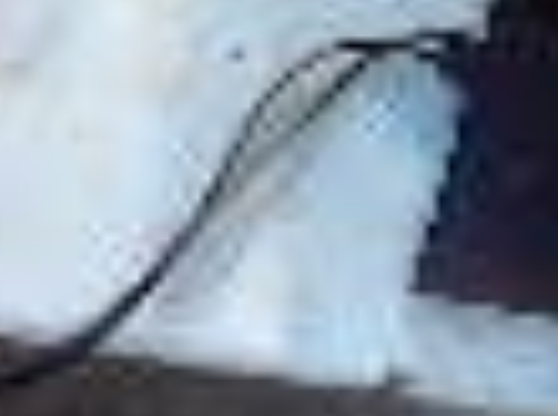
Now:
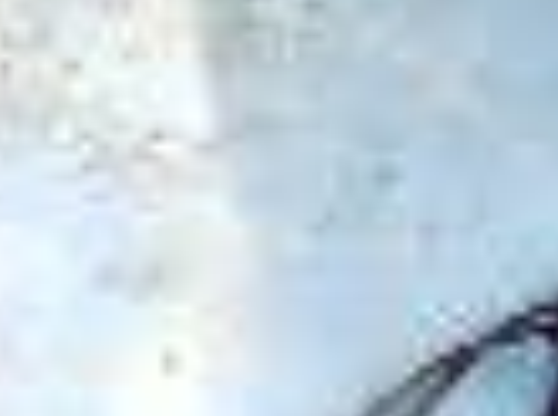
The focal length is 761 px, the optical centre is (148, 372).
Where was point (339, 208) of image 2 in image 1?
out of view
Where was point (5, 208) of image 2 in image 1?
out of view
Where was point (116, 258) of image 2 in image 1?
out of view
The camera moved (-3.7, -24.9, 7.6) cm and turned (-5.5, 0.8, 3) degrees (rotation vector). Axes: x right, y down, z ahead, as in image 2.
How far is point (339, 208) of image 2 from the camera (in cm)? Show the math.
In image 1: out of view, so can't triangulate
Depth ≈ 29.8 cm
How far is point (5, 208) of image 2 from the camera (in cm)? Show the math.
In image 1: out of view, so can't triangulate
Depth ≈ 23.9 cm
